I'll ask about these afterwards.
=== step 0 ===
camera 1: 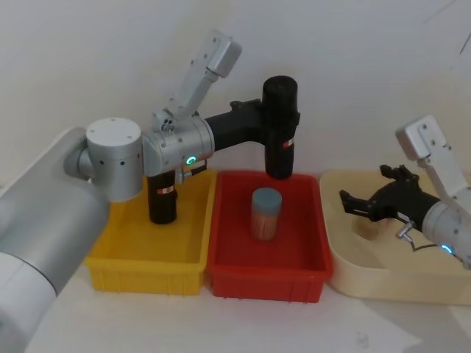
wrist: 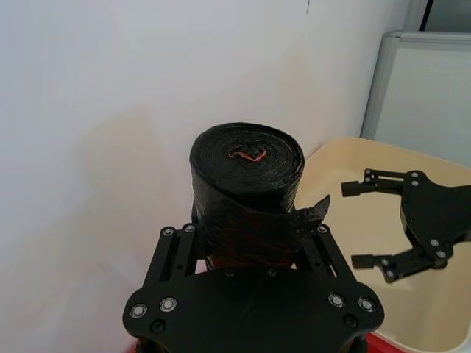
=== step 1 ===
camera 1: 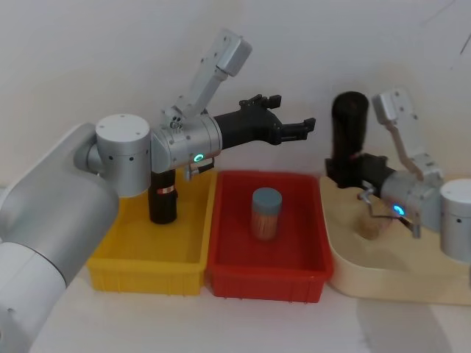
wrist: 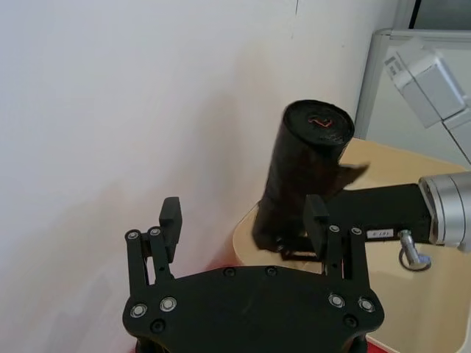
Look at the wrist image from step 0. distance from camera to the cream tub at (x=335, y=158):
22 in
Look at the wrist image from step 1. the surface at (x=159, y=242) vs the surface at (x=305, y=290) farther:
The surface at (x=159, y=242)
